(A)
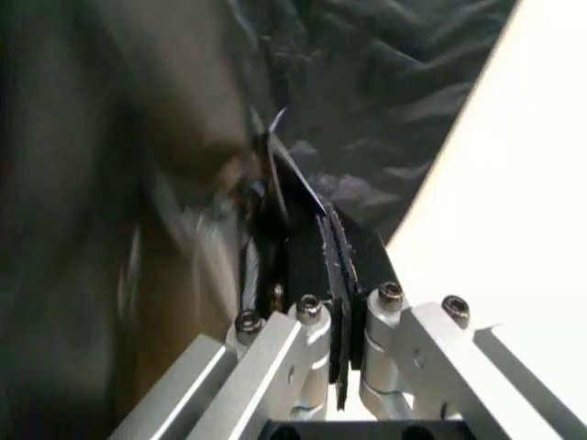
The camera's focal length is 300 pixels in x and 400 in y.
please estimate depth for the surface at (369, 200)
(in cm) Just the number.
26.7
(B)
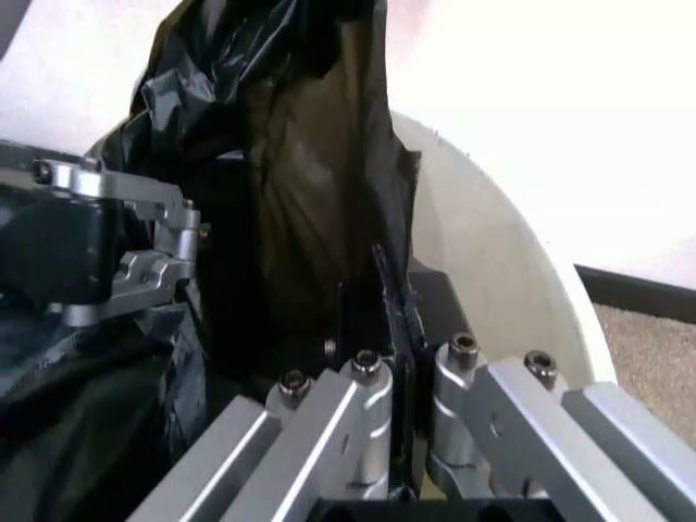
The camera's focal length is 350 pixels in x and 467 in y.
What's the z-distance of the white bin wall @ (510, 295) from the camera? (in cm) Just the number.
24.0
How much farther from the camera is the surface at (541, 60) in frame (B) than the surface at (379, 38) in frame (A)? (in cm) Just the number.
9.3
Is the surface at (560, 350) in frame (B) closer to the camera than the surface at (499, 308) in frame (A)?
Yes
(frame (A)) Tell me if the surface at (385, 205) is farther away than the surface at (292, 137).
No
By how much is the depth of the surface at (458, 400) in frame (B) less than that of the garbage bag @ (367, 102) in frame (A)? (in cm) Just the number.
17.2
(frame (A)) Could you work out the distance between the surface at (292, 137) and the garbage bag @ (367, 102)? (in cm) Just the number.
8.1
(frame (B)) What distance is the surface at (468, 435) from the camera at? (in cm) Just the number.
9.0
